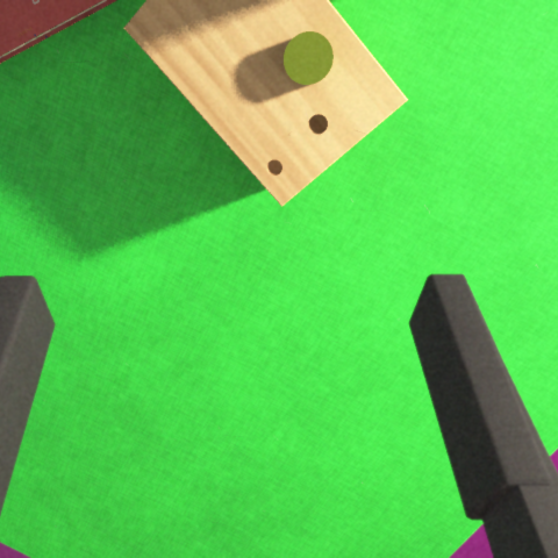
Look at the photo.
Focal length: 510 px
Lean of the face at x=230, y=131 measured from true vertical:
90 degrees
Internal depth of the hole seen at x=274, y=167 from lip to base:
4 mm
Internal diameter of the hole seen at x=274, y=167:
7 mm
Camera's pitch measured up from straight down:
22 degrees
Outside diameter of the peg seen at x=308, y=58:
18 mm
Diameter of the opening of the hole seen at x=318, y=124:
8 mm
